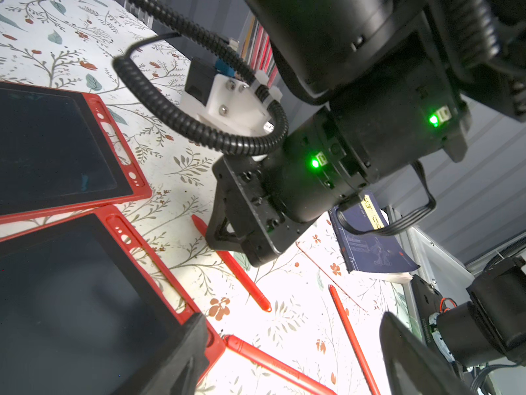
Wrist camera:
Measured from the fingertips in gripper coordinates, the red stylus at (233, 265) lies 5.5cm left, 6.1cm down and 9.8cm forward.
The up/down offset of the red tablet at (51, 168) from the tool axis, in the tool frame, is 2.8cm up.
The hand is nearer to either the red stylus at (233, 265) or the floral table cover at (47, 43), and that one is the red stylus.
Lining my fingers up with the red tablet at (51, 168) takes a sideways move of 18.9cm left.
